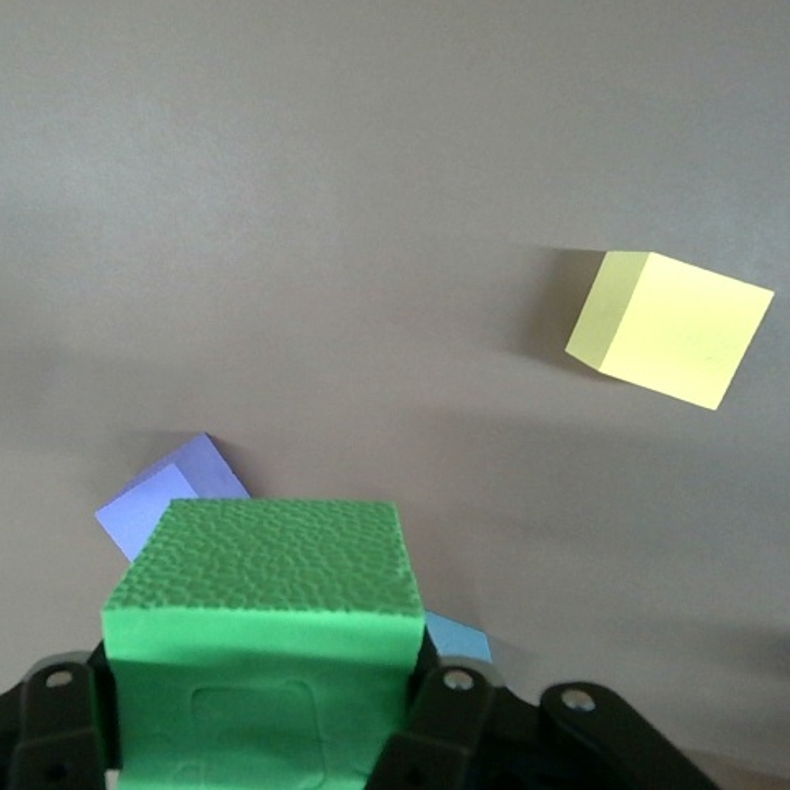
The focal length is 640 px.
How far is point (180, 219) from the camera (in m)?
0.378
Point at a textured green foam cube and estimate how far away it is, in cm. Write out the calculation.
Pixel: (264, 621)
Edge pixels: (106, 645), (418, 645)
Size in pixels = 418 - 106 = 312 px
Actual size ≈ 5.8 cm
Depth = focal length · actual size / size in pixels = 640 · 5.8 / 312 = 11.9 cm
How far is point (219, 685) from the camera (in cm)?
11.9
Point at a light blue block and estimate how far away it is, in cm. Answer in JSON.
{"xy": [453, 637], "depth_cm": 40.1}
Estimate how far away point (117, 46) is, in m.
0.359
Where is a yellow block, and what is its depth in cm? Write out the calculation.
Pixel: (665, 325)
Edge pixels: (587, 299), (744, 351)
Size in pixels = √((744 - 587)² + (351 - 299)²) = 165 px
Actual size ≈ 8.0 cm
Depth = focal length · actual size / size in pixels = 640 · 8.0 / 165 = 31.0 cm
